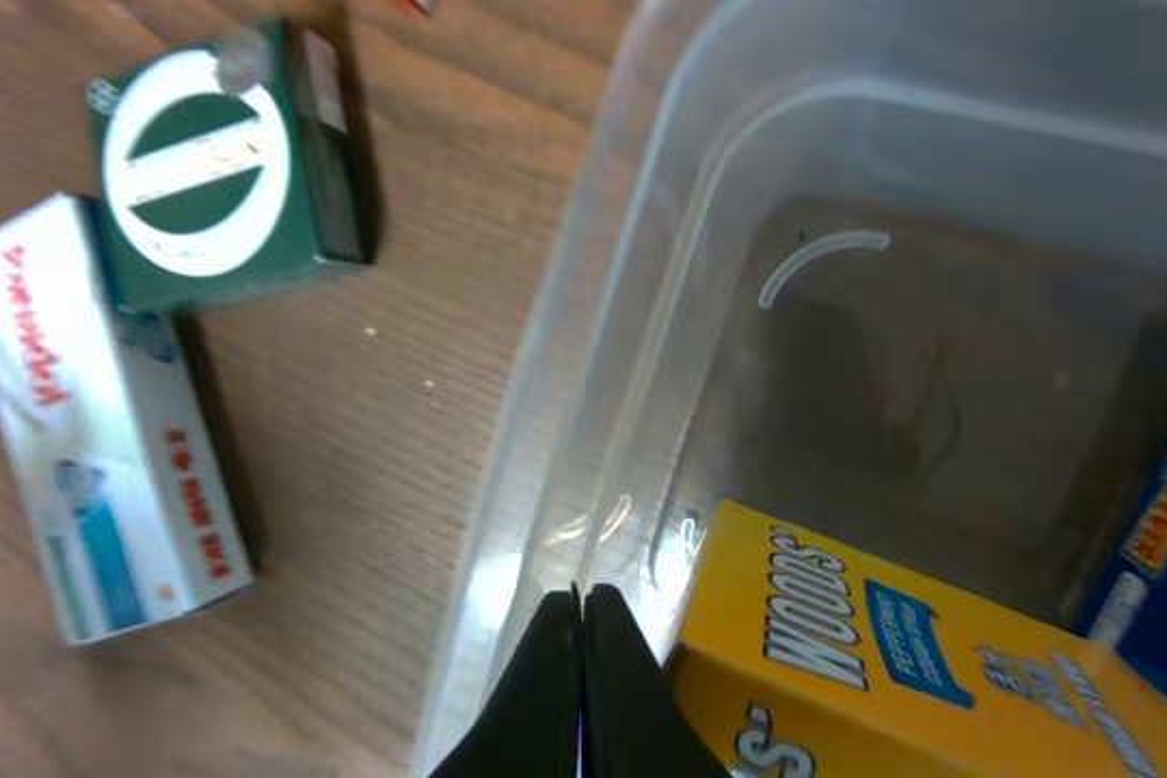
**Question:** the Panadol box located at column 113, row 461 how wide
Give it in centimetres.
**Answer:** roughly 5.3 cm

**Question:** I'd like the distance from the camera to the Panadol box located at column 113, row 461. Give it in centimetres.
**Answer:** roughly 19.2 cm

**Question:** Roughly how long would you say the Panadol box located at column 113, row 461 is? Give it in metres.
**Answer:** roughly 0.120 m

